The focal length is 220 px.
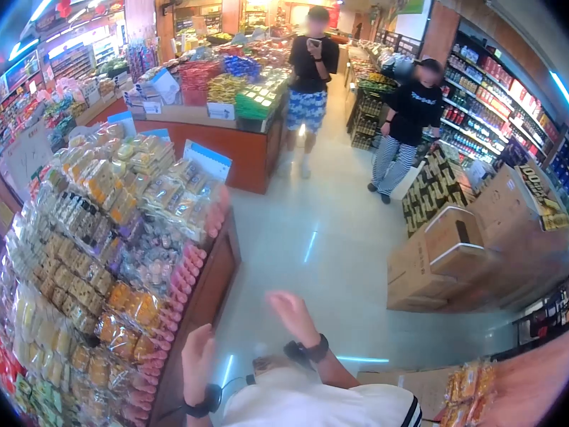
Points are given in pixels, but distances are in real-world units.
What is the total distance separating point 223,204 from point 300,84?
1.372 metres

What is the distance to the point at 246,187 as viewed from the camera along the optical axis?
7.039 feet

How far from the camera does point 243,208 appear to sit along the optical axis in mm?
2195

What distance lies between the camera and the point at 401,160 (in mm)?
1949

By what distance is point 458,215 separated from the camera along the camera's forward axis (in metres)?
1.010

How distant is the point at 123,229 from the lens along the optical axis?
2.220 ft

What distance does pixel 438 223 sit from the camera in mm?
1103

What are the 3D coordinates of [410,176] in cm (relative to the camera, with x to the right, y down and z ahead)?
(204.7, -58.8, 308.1)

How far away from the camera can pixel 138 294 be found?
2.020 ft

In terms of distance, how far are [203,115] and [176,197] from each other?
1.041 metres

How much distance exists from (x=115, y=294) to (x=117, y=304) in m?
0.043

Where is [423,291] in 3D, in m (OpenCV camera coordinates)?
(0.917, 0.517, 1.164)

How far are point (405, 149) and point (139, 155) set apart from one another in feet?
7.101

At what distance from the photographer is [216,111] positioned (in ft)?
4.882

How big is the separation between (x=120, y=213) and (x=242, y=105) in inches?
47.27

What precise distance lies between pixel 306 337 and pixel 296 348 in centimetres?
6.4

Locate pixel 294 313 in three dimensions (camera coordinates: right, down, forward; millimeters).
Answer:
(21, 193, 390)

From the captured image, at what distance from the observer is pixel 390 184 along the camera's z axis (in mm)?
2336
